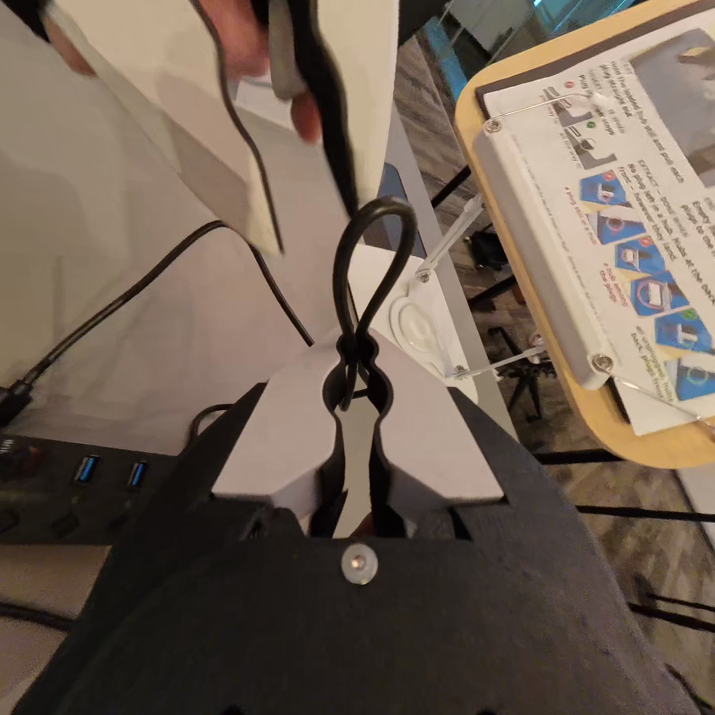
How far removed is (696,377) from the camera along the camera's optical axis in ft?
0.621

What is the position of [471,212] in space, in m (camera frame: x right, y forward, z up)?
(0.108, 0.283, 0.136)

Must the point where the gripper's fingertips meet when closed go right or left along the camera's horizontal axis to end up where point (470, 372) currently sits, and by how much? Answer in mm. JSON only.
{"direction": "right", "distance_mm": 125}

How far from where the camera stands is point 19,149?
0.670 feet

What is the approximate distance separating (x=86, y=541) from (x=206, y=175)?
180mm

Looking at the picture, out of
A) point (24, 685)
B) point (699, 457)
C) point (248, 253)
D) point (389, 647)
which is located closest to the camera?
point (389, 647)

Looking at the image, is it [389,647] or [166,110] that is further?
[166,110]

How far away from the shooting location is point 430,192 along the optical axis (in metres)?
2.291

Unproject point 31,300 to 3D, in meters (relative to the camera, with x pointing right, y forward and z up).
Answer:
(-0.198, 0.182, 0.034)

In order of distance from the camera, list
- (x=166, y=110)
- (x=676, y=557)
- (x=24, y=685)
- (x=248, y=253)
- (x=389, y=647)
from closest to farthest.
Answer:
(x=389, y=647) < (x=166, y=110) < (x=24, y=685) < (x=248, y=253) < (x=676, y=557)

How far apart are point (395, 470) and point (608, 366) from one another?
191 millimetres

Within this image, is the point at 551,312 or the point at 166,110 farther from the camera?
the point at 551,312

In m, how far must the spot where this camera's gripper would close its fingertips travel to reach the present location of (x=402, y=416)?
0.077

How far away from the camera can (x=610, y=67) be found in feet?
0.773

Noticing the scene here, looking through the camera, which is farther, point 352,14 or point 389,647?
point 352,14

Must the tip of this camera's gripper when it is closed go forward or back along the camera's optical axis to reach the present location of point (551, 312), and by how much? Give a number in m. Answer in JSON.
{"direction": "forward", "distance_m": 0.058}

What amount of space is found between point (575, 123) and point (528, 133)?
36 millimetres

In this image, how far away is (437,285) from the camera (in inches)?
17.05

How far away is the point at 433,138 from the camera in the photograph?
2.651 m

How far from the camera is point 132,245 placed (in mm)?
225

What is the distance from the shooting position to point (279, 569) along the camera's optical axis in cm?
4.9

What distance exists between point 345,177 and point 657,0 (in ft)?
1.227

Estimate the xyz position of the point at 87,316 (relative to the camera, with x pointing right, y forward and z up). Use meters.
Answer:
(-0.175, 0.195, 0.027)

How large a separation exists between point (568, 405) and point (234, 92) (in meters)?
2.821

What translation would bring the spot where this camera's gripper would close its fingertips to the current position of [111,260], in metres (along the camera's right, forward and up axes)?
(-0.176, 0.061, 0.054)

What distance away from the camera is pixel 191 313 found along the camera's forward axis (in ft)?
0.764

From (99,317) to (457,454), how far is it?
22.6 centimetres
